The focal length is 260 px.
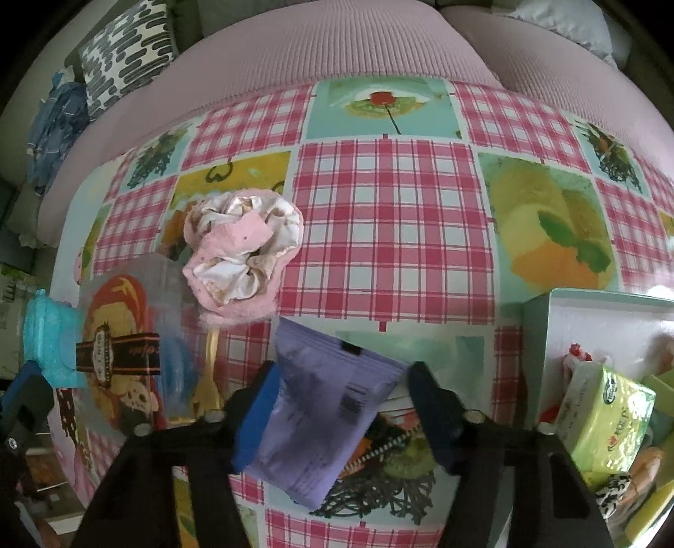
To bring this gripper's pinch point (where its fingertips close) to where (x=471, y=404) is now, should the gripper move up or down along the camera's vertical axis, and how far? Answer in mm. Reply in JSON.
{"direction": "down", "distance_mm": 19}

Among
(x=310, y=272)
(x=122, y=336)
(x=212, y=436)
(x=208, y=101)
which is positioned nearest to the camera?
(x=212, y=436)

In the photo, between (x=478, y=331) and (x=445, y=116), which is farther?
(x=445, y=116)

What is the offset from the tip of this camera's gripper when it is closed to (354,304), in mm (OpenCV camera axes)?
(6, -32, 6)

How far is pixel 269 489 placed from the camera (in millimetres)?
121

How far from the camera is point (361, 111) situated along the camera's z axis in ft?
0.53

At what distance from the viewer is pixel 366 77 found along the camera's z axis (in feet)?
0.56

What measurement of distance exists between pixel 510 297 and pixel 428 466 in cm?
10.1

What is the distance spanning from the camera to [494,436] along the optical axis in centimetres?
6.1

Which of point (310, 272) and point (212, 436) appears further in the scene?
point (310, 272)

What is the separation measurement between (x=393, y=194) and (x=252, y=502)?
213 millimetres

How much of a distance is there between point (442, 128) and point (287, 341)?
17.5 cm

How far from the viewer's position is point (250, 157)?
0.560 feet

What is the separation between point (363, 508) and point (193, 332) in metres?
0.15

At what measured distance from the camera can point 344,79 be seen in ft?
0.57

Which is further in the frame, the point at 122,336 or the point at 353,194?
the point at 353,194

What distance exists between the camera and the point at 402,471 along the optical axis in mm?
112

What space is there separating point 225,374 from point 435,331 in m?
0.12

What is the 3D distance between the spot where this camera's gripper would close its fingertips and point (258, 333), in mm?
53

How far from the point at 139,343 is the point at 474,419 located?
134 mm

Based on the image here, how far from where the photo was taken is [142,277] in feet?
0.32

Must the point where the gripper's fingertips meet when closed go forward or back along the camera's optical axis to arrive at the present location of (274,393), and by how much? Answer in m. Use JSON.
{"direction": "back", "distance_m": 0.021}

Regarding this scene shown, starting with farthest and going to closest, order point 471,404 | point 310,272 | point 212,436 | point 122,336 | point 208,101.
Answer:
point 208,101
point 310,272
point 471,404
point 122,336
point 212,436

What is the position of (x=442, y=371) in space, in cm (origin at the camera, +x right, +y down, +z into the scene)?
(5.1, 3.7, 12.0)

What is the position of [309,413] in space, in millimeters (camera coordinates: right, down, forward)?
(-15, 55, 113)

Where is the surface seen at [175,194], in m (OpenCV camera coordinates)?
(-0.146, -0.090, 0.180)

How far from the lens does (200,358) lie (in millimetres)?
142
